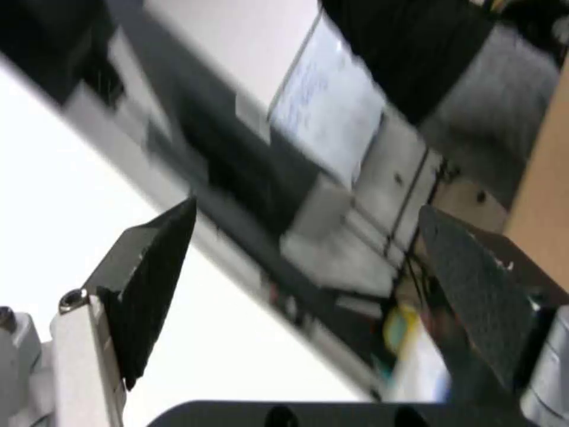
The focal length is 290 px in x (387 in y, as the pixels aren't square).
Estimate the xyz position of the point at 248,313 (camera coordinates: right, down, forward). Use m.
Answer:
(-0.065, 0.133, 0.529)

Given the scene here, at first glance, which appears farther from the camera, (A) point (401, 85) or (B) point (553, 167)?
(A) point (401, 85)

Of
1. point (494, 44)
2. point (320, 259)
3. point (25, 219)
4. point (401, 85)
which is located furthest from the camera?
point (320, 259)

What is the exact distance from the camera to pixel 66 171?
521 millimetres

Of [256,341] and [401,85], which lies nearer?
[256,341]

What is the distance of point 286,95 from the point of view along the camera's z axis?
257.5 centimetres

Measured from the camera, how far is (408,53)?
36.96 inches

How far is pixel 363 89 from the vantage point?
8.579 feet

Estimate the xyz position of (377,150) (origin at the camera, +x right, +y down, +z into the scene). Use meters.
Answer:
(0.866, -0.461, 2.671)

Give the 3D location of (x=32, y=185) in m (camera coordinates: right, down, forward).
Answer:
(-0.451, -0.042, 0.511)

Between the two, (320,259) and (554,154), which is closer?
(554,154)

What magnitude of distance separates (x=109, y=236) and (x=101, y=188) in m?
0.07

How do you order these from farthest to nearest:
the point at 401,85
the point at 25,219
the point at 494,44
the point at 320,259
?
the point at 320,259 → the point at 401,85 → the point at 494,44 → the point at 25,219

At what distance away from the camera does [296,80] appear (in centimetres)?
259.2

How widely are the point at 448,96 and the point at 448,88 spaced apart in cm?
1.9

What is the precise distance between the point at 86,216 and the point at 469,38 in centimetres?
103.6

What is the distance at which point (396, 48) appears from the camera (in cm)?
95.3

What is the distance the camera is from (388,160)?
8.782ft

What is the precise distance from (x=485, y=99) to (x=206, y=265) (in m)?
0.89

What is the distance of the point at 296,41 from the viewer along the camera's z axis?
2.70 m

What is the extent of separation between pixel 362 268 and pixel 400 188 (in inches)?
27.18

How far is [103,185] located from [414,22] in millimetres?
926

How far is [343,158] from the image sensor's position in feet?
8.35
